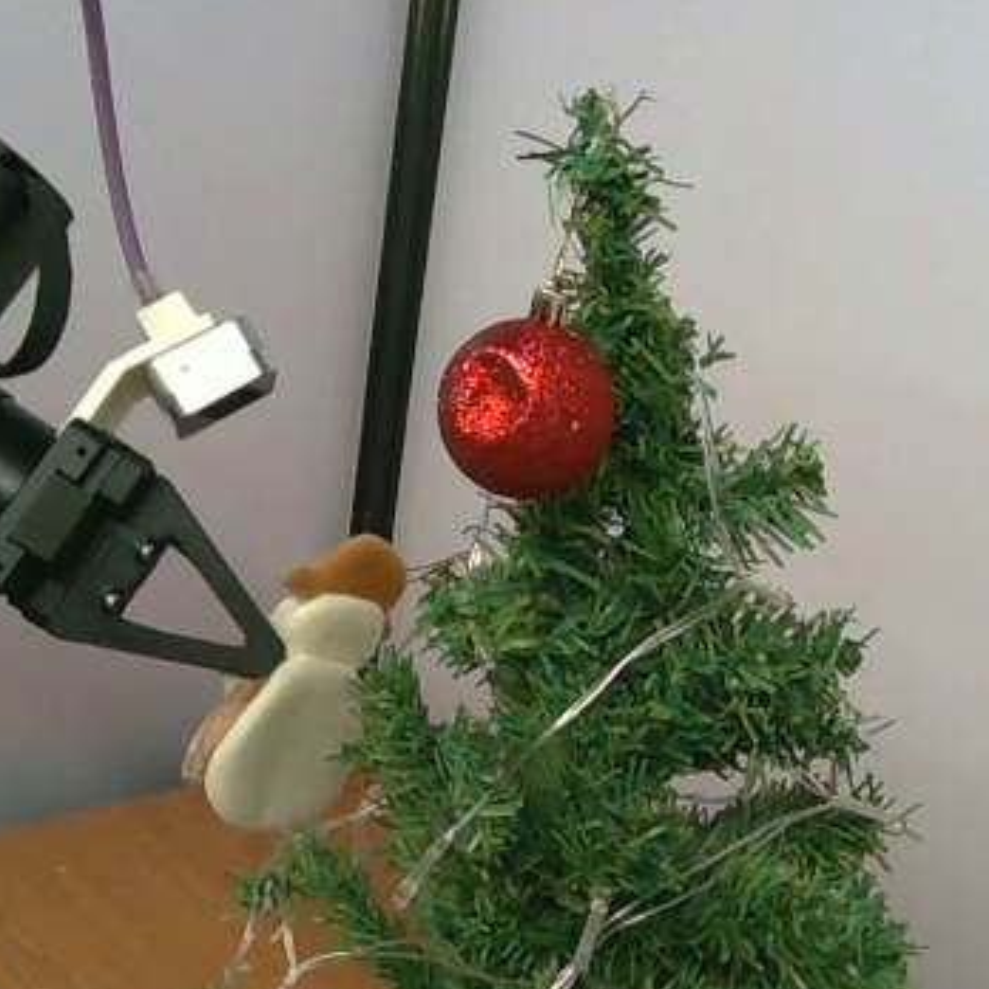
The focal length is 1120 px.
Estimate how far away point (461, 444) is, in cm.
29.7
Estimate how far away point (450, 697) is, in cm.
99.3
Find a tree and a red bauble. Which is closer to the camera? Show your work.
Tree: at (598, 950), depth ≈ 34.0 cm
Red bauble: at (524, 390), depth ≈ 28.9 cm
Comparison: 28.9 < 34.0
Closer: red bauble
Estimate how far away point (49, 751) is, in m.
0.866
